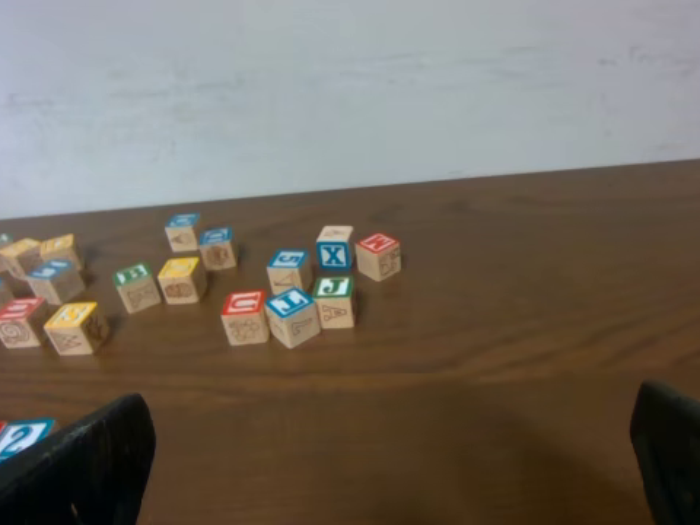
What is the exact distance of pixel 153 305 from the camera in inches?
17.38

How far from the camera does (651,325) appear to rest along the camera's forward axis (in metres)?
0.337

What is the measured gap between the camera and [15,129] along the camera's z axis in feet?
1.948

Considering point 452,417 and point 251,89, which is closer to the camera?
point 452,417

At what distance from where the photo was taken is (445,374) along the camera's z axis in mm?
325

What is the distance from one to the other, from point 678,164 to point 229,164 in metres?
0.578

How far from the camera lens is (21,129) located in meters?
0.594

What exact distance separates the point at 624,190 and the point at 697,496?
54.0cm

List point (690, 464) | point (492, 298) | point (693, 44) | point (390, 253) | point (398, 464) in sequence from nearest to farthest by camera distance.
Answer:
point (690, 464)
point (398, 464)
point (492, 298)
point (390, 253)
point (693, 44)

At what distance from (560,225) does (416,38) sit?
0.264m

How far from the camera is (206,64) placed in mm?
550

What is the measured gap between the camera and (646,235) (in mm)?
444

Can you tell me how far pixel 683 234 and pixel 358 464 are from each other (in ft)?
1.274

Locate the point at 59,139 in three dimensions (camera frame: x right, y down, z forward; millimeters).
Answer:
(-354, -151, 599)

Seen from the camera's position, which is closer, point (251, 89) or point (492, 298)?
point (492, 298)

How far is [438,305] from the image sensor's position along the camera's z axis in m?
0.391

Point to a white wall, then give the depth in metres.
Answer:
(356, 88), 0.560 metres

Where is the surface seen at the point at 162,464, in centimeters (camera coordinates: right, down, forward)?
(-11.3, 12.2, 29.4)
